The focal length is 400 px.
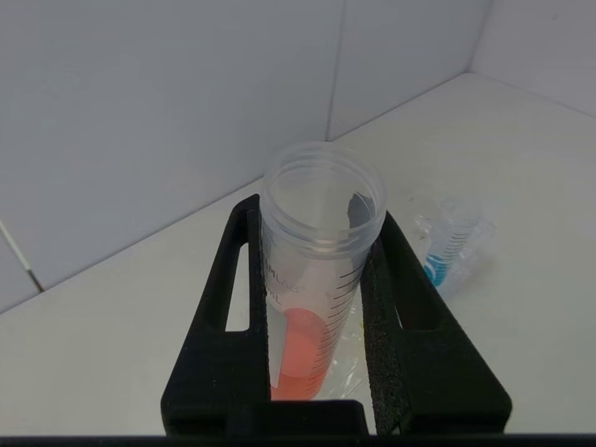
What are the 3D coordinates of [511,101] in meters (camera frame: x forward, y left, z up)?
(0.708, -0.368, 0.211)

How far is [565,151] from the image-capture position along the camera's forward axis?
1.985 ft

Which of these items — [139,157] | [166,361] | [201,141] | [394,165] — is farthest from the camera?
[394,165]

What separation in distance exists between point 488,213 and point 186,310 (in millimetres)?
372

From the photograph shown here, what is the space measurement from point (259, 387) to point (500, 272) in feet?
1.40

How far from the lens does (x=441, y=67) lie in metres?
0.70

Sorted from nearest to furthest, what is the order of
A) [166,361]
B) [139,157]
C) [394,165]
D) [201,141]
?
[166,361]
[139,157]
[201,141]
[394,165]

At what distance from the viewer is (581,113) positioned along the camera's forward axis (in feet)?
2.25

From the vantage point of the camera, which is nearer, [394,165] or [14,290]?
[14,290]

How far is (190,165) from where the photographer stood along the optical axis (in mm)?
421

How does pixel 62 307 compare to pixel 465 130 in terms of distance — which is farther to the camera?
pixel 465 130

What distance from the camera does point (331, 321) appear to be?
4.95 inches

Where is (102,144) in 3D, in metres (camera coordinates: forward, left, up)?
(0.335, 0.169, 0.068)

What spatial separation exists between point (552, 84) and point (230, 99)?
1.905 feet

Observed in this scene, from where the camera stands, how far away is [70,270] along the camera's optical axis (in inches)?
15.03

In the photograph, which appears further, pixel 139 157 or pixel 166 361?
pixel 139 157

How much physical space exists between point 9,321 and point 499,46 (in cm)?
82.3

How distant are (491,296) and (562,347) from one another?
71 mm

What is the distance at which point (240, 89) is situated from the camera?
0.41m

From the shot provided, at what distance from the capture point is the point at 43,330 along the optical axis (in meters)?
0.35

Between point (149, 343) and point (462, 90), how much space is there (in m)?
0.66

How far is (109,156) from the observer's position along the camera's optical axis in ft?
1.14

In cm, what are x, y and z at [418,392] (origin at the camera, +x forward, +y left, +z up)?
(6.8, -2.0, -2.8)
